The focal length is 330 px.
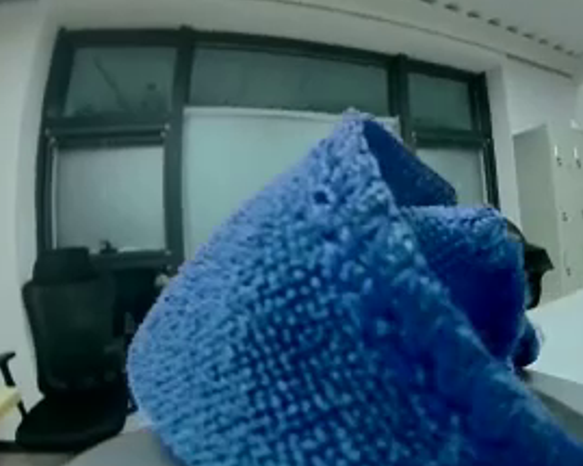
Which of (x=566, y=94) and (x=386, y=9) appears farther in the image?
(x=566, y=94)

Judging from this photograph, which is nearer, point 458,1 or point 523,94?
point 458,1

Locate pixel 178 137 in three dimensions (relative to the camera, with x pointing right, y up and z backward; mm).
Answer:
(-774, 612, -2284)

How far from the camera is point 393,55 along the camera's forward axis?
258.6cm

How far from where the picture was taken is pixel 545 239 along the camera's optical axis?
2.117 metres

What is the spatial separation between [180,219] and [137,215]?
0.317 metres

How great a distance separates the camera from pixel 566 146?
195.2 centimetres

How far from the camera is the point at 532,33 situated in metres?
2.238

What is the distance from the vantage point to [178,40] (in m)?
2.285

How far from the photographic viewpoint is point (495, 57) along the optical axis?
7.696 feet

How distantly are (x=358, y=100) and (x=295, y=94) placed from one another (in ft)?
1.759

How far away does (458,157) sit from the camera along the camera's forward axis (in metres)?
2.673

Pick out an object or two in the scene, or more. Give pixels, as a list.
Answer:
- bunched blue cloth (363, 347)

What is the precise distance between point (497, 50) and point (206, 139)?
2.597m

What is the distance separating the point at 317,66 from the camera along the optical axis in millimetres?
2603

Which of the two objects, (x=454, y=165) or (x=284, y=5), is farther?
(x=454, y=165)

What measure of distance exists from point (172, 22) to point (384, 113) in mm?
1819

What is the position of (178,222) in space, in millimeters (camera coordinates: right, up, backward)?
(-734, 64, -2281)
